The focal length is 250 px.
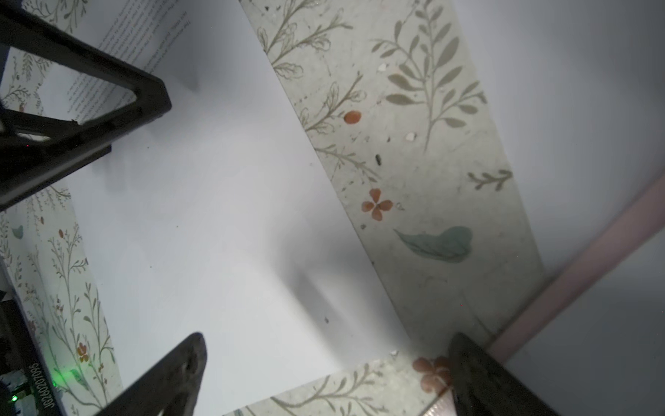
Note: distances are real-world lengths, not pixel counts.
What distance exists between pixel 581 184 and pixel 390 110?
6.9 centimetres

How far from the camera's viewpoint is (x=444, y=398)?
100mm

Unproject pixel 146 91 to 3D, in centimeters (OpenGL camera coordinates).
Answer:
(-9.2, 5.4, -12.2)

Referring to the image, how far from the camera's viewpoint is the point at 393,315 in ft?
0.351

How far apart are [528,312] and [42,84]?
0.393 metres

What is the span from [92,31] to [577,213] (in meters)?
0.322

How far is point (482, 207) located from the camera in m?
0.094

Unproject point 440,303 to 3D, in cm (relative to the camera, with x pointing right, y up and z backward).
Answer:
(4.3, -3.5, -10.0)

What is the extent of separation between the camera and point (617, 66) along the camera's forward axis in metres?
0.079

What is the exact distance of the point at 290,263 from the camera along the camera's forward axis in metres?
0.126

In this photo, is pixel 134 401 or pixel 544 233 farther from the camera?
pixel 544 233

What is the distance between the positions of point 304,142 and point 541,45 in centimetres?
9.5

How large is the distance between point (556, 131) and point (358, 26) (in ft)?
0.282

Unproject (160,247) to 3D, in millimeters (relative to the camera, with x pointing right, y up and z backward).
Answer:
(-115, -25, -165)

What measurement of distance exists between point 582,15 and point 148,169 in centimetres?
22.7

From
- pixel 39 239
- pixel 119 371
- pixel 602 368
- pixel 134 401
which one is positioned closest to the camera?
pixel 134 401

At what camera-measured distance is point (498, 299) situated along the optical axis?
0.092 metres

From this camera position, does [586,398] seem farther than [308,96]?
No

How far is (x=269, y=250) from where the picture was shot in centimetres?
13.1

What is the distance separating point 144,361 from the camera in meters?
0.172

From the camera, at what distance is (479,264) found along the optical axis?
0.309 feet

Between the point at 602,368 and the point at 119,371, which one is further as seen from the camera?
the point at 119,371

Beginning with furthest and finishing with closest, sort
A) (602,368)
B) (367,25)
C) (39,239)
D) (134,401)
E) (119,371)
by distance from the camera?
(39,239) → (119,371) → (367,25) → (602,368) → (134,401)
